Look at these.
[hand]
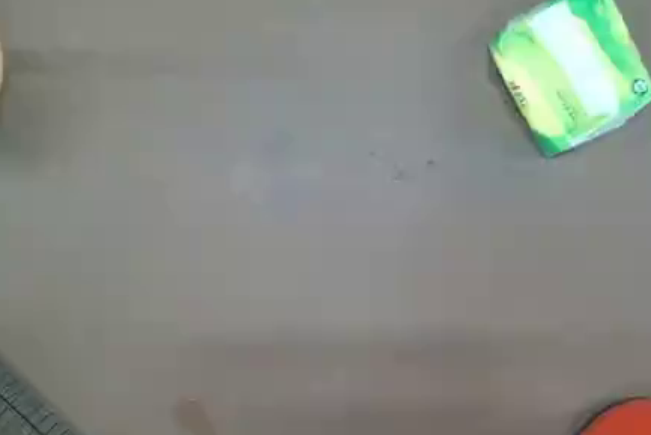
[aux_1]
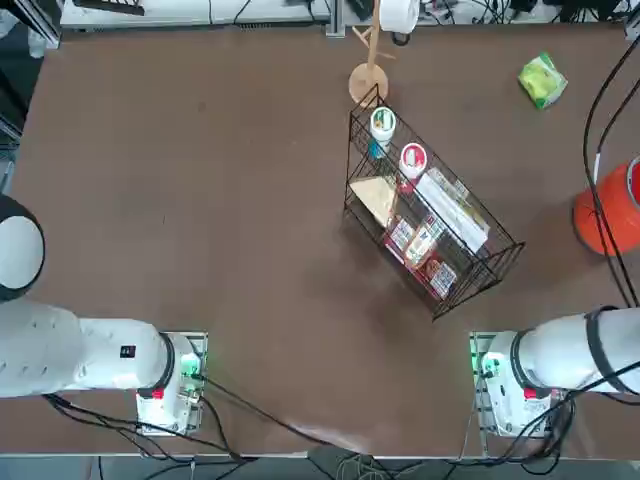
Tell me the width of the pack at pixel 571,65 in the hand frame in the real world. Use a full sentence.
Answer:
Measured across, the pack at pixel 571,65 in the hand frame comes to 11.8 centimetres.
